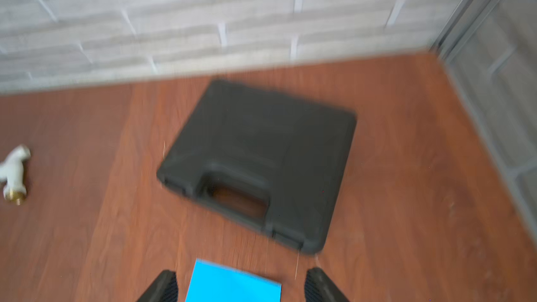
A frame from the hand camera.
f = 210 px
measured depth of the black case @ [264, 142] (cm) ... 28.9
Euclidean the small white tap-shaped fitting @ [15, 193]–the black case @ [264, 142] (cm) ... 43.7
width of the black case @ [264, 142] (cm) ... 22.9
